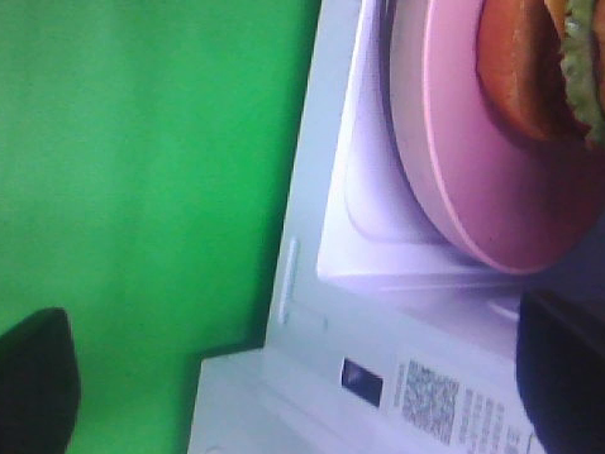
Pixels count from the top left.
Operator: Let me know the depth of the burger seen at (591, 25).
Robot: About 25.2 cm
Operator: How far off is the burger seen at (591, 25) from pixel (461, 32)?
Robot: About 5.4 cm
Operator: I need the actual distance from pixel (272, 209) to pixel (506, 410), not the on-screen one.
Robot: About 16.0 cm
Operator: Which of pixel (272, 209) and pixel (127, 215) is at the greater distance from the camera?
Robot: Pixel (272, 209)
Operator: Can you measure pixel (385, 201) to pixel (127, 215)?
Robot: About 11.6 cm
